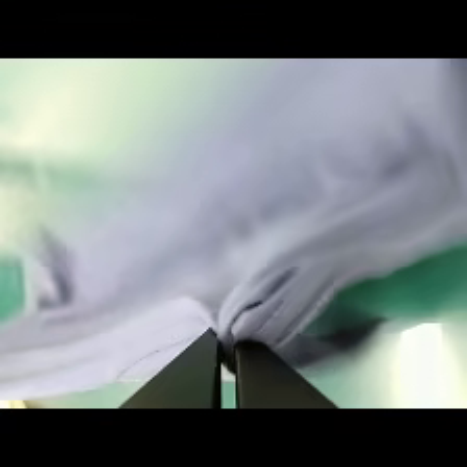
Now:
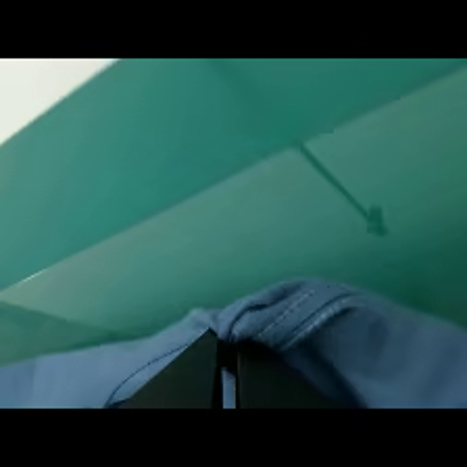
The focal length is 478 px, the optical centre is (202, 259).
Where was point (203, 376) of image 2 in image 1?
on the gripper
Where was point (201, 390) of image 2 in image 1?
on the gripper
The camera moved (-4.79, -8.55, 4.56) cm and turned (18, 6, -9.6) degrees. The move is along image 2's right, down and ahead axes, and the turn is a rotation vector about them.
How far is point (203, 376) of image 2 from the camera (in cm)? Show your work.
Same point in image 1: it moves with the camera, so can't triangulate
Depth by eye ~ 14.6 cm
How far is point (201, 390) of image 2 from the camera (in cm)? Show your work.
Same point in image 1: it moves with the camera, so can't triangulate
Depth by eye ~ 13.7 cm
